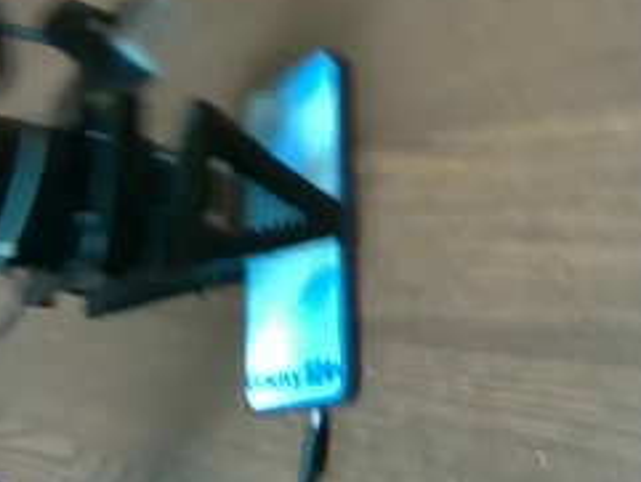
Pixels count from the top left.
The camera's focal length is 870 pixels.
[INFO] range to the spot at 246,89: 47 cm.
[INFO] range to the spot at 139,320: 53 cm.
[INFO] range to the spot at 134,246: 33 cm.
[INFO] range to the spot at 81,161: 33 cm.
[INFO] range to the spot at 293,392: 39 cm.
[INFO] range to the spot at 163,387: 50 cm.
